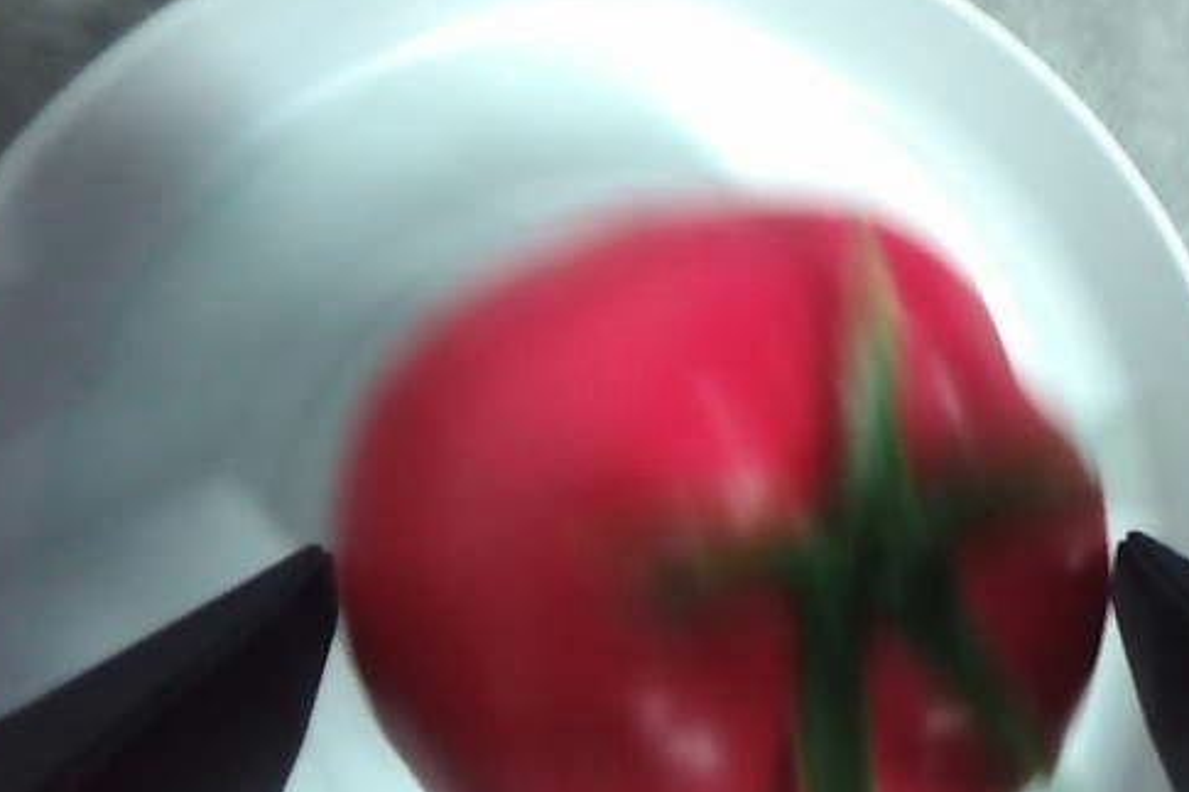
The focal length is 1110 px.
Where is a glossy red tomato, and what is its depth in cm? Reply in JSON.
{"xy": [616, 425], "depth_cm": 10.6}
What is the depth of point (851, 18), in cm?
17.4
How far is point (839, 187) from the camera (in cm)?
17.9
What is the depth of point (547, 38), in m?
0.167
